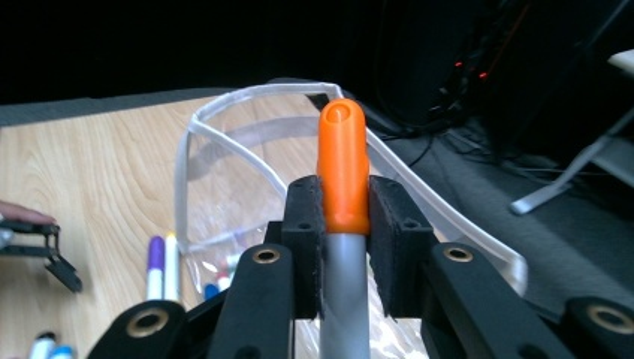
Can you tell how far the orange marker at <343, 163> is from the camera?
About 10.9 cm from the camera.
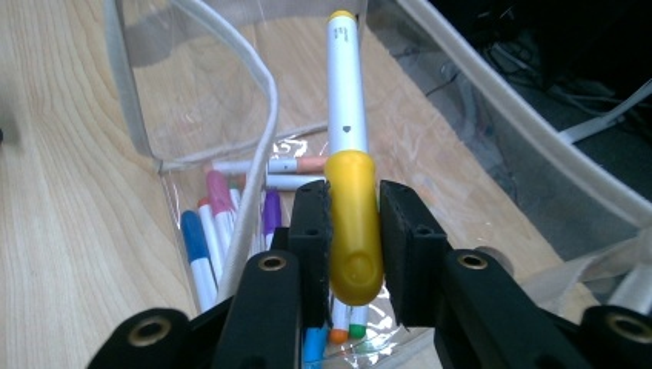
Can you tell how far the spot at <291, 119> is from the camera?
About 38.0 cm from the camera.
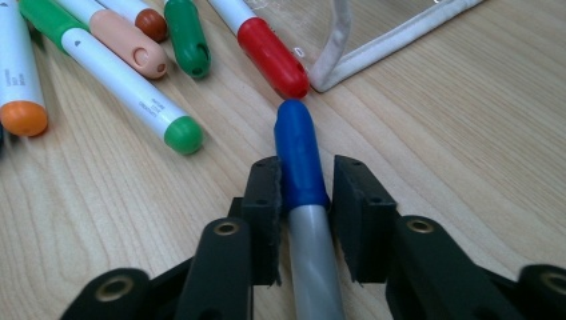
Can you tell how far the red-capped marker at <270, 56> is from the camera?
About 13.3 cm from the camera.
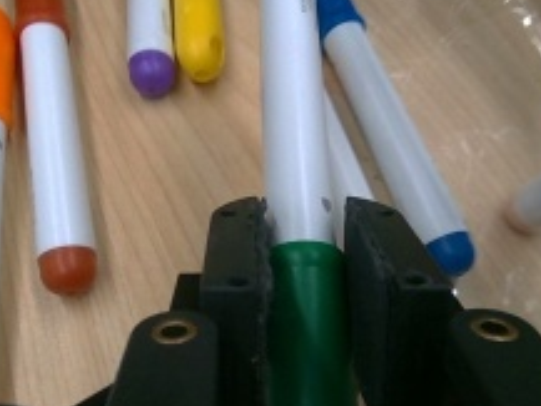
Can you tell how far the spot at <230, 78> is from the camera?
About 18.6 cm from the camera.
